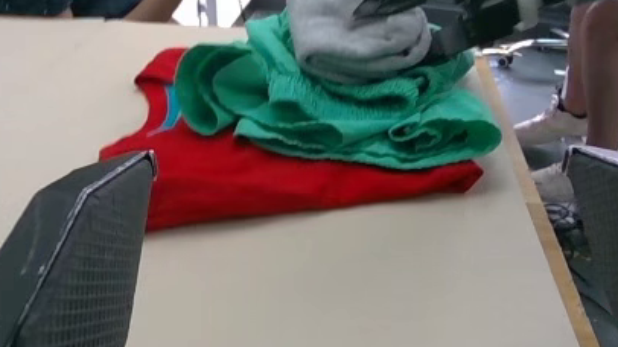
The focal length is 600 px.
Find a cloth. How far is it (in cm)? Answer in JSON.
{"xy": [340, 47], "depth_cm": 42.3}
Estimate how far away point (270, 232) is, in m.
0.33
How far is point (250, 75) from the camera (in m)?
0.45
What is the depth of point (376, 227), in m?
0.34
